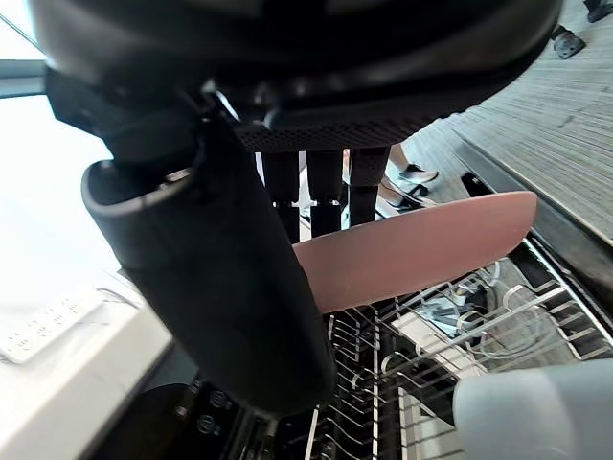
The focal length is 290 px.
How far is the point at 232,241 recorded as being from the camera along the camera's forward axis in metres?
0.053

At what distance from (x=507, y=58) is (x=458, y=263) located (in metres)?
0.072

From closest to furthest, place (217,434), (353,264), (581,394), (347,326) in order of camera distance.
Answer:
(353,264) < (581,394) < (217,434) < (347,326)

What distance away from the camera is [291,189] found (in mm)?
135

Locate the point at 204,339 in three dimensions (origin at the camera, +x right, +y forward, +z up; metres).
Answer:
(-0.022, 0.061, -0.022)

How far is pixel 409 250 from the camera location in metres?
0.100

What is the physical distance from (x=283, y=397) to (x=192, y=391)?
24.3 cm

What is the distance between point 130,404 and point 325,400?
21.9 centimetres

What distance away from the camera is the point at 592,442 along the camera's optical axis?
0.502ft

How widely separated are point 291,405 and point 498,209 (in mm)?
95

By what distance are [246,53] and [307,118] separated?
0.016 metres

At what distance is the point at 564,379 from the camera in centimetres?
17.7

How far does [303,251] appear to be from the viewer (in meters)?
0.100

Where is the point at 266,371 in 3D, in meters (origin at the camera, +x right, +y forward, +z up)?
(-0.011, 0.069, -0.033)

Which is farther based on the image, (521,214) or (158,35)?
(521,214)

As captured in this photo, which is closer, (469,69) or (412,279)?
(469,69)

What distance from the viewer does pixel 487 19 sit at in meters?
0.042

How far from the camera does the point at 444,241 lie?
101 mm

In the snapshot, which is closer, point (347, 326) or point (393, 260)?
point (393, 260)

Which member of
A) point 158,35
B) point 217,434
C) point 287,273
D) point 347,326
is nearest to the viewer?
point 158,35

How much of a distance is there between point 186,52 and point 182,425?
29.8 centimetres

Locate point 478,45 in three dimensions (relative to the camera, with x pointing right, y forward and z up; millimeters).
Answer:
(26, 44, 29)

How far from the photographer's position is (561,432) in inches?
6.46
